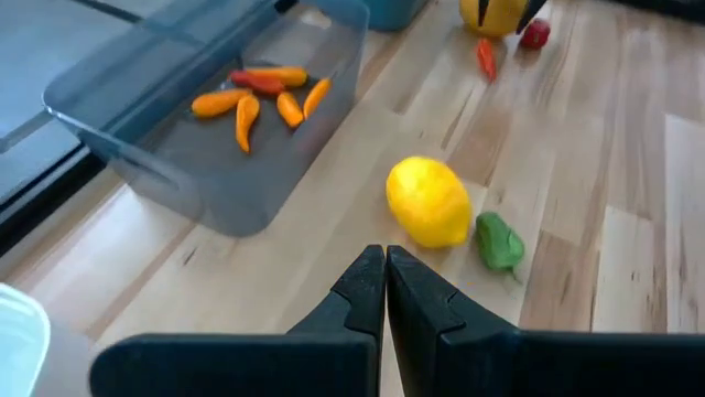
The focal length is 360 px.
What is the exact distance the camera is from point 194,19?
28.6 centimetres

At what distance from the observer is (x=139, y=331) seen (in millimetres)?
210

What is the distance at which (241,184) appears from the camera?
19.5cm

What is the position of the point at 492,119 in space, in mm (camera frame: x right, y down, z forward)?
(127, -75, 326)

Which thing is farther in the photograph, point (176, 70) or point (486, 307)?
point (176, 70)

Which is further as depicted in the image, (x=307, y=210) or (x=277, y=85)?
(x=277, y=85)

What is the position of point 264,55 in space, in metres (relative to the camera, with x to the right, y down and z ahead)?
(-0.091, -0.148, 0.360)

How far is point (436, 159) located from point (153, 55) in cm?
23.3

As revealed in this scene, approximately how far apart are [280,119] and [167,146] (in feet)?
0.31

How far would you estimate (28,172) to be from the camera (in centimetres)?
25.8

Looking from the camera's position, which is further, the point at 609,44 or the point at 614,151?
the point at 609,44

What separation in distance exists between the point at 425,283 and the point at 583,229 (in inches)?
9.57

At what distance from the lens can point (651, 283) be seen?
0.796 ft

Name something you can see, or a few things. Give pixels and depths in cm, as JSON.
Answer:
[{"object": "yellow lemon", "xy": [429, 203], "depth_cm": 21.8}, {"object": "green pepper", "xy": [500, 243], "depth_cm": 23.4}]

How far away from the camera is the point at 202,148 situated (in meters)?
0.29

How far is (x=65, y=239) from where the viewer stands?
0.787 feet

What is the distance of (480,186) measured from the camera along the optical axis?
28.2 centimetres
